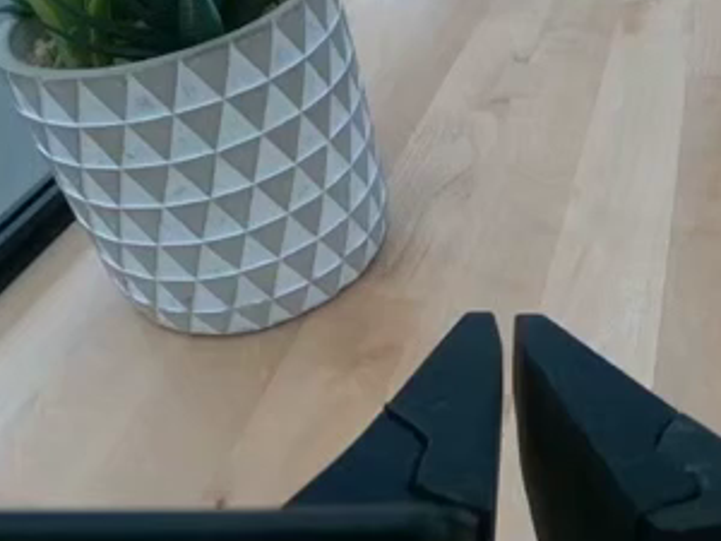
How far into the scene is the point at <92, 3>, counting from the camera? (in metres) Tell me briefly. 0.270 m or so.
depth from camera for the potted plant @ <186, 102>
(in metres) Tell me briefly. Looks like 0.268 m.
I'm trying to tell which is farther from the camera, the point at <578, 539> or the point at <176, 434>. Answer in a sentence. The point at <176, 434> is the farther one.
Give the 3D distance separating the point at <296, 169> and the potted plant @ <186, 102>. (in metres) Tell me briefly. About 0.052 m.
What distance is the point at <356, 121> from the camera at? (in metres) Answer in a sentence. It's about 0.321 m away.
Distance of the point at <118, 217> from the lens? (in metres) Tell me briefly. Depth: 0.306 m.
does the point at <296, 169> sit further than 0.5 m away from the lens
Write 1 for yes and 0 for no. 0
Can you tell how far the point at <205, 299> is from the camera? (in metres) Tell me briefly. Roughly 0.327 m.
